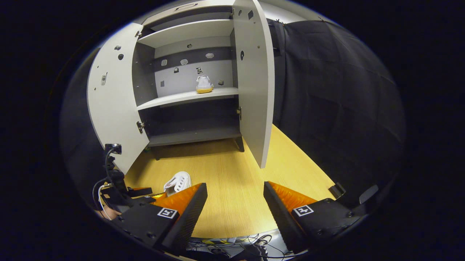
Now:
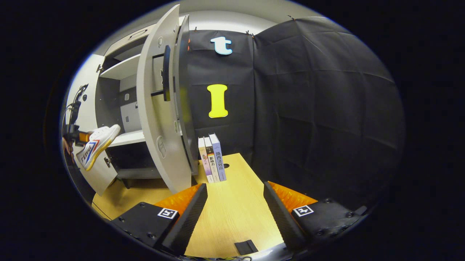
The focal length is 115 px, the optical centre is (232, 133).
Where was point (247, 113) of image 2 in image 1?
[279, 89]
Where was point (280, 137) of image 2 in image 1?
[309, 113]
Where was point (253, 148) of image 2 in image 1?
[280, 122]
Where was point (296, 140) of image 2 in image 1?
[322, 117]
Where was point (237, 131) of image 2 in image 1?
hidden
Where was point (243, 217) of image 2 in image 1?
[291, 176]
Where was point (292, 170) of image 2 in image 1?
[316, 144]
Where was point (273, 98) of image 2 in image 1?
[304, 78]
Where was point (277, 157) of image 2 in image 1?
[303, 132]
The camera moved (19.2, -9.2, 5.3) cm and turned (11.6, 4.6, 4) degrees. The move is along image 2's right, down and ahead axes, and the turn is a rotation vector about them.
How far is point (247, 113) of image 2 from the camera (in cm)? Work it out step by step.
Match in image 1: (279, 89)
Lens distortion: too large to triangulate
Estimated depth ~ 95.6 cm
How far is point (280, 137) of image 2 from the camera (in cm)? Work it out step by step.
Match in image 1: (309, 113)
Lens distortion: too large to triangulate
Estimated depth ~ 79.5 cm
